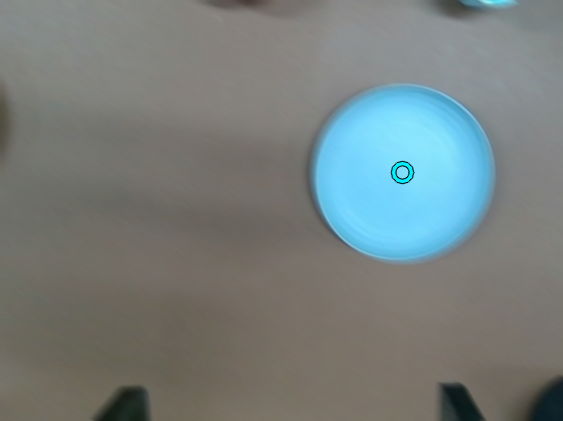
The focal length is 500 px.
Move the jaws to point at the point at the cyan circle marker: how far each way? Correction is 100 millimetres right and 58 millimetres up.
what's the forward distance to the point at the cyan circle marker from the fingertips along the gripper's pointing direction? That'd be 415 millimetres.
